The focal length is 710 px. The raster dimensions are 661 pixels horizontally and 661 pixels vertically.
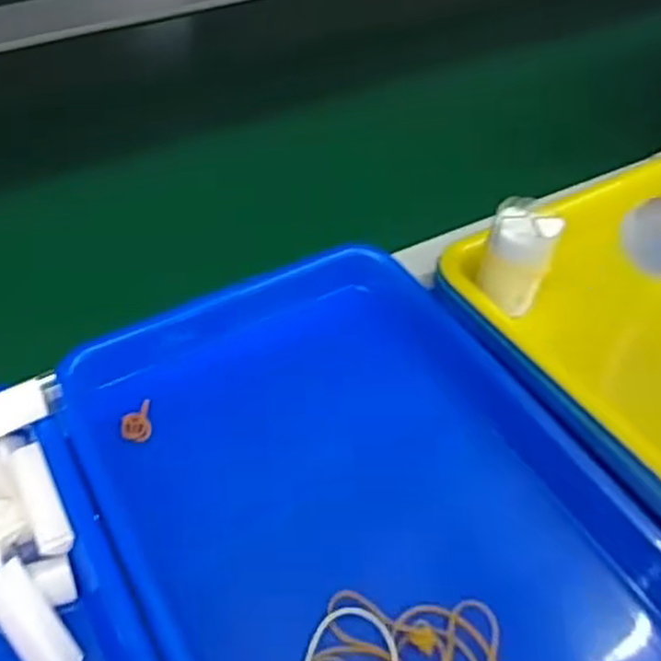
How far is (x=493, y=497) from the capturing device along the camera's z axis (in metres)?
0.461

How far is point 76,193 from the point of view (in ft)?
2.374

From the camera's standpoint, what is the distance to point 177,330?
44.4 cm

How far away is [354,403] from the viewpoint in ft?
1.551

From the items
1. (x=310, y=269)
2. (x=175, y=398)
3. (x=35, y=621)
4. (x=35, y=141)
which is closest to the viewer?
(x=35, y=621)

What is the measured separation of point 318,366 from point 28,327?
0.385 meters

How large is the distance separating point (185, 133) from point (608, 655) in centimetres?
57.6

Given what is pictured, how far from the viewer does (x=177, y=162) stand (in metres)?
0.764

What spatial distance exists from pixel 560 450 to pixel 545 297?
1.377 ft

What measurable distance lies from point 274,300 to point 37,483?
19.0 centimetres

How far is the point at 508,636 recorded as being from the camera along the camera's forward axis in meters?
0.445

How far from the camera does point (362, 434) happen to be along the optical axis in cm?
46.9

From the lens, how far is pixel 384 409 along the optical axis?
0.473 metres

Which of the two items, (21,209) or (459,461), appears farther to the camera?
(21,209)

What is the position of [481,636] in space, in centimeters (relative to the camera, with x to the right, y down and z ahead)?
(6.3, 13.9, 39.9)

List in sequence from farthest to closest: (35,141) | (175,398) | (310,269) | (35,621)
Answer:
(35,141)
(310,269)
(175,398)
(35,621)

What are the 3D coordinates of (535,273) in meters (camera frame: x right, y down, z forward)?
(0.117, -0.039, 0.475)

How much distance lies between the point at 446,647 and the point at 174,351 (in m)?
0.201

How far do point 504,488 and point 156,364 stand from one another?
209mm

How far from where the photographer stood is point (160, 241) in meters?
0.773

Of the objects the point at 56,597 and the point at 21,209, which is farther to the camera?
the point at 21,209

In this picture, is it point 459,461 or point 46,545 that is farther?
point 459,461

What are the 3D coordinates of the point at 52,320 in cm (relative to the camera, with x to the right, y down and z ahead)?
(-29.7, -0.7, 72.0)
